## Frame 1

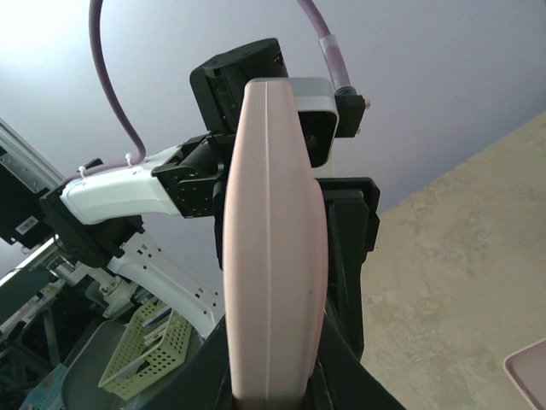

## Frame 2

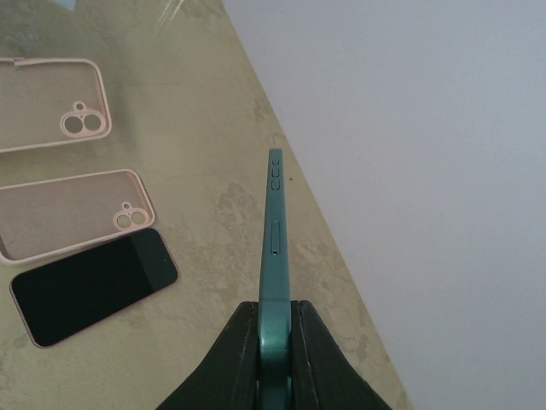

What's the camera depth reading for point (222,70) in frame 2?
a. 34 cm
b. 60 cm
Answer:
b
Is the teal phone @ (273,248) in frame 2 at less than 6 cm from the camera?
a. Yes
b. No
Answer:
b
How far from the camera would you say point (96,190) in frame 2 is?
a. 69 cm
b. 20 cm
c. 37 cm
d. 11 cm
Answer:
c
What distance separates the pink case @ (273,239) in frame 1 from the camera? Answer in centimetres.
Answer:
5 cm
